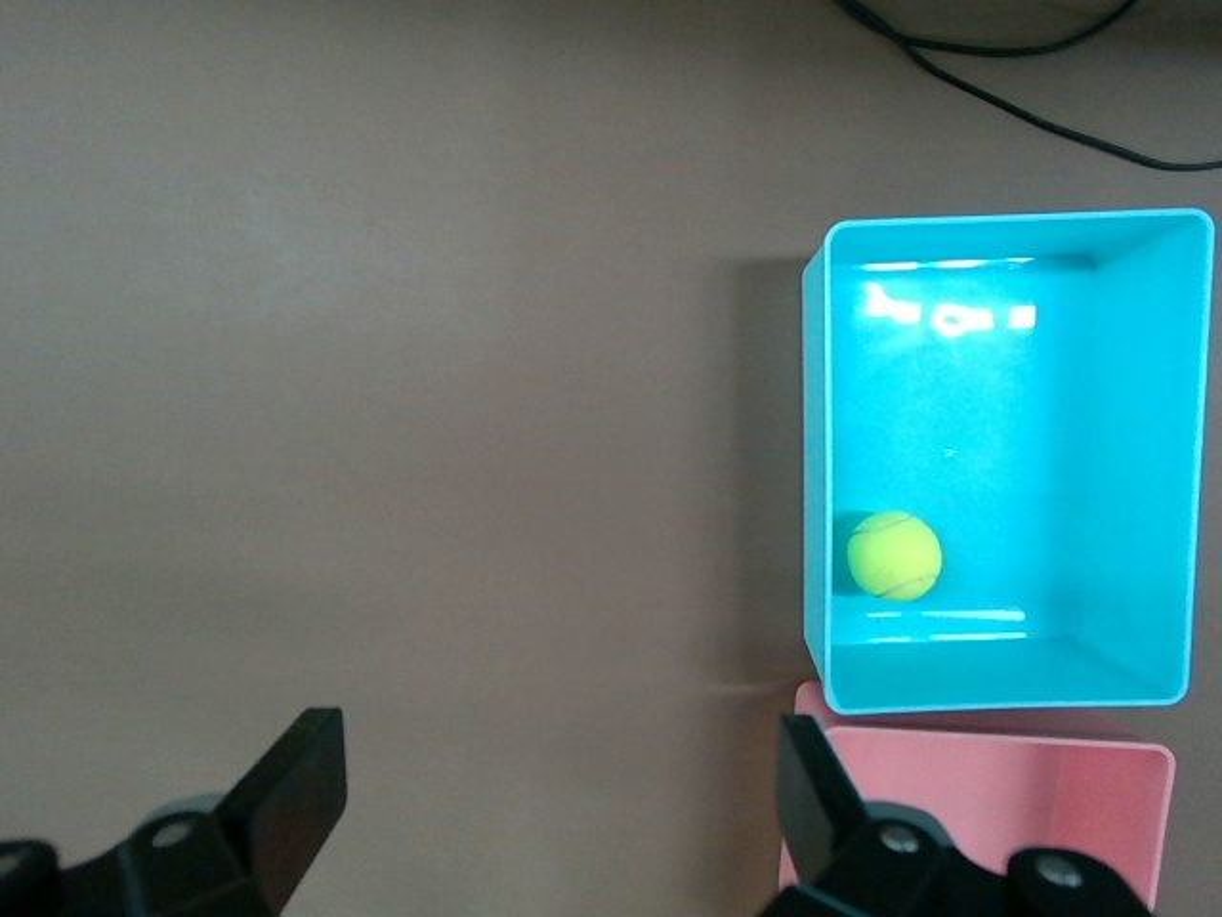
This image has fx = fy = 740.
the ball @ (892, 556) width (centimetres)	6.6
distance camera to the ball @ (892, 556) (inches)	20.8
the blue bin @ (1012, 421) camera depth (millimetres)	560
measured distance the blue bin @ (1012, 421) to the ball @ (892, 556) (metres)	0.147
